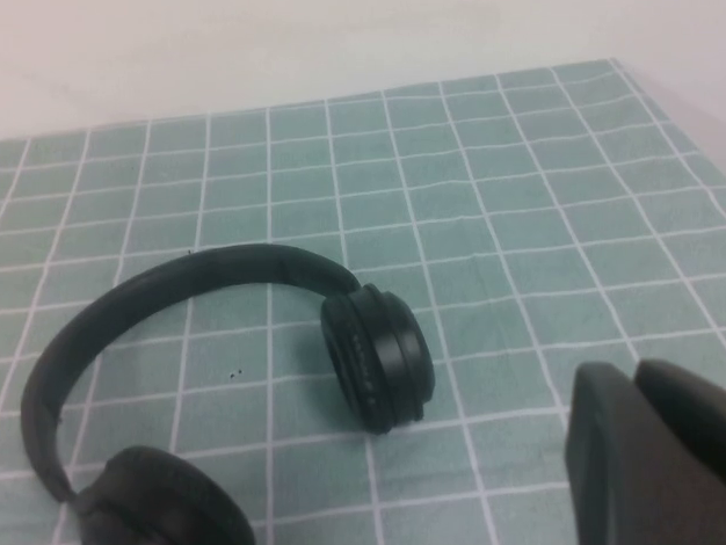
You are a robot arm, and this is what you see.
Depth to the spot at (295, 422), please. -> ~36.0 centimeters
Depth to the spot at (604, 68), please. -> ~62.8 centimeters
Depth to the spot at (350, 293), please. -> ~35.1 centimeters
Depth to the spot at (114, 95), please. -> ~59.7 centimeters
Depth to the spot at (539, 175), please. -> ~51.3 centimeters
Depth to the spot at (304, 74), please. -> ~60.7 centimeters
